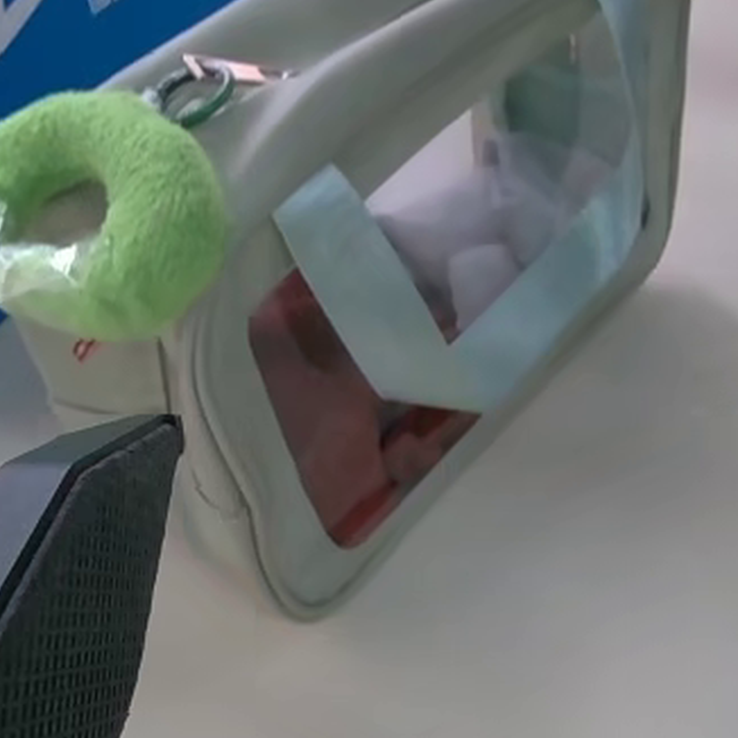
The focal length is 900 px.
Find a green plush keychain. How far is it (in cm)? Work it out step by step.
Position in the image: (116, 286)
Endpoints: (16, 314), (159, 116)
Apparent size = sqrt((159 - 16)**2 + (314 - 116)**2) = 244 px
Actual size ~ 5.2 cm
Distance = focal length * actual size / apparent size = 900 * 5.2 / 244 = 19.2 cm
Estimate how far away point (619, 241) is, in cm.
33.3
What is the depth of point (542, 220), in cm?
32.0
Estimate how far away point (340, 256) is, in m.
0.217
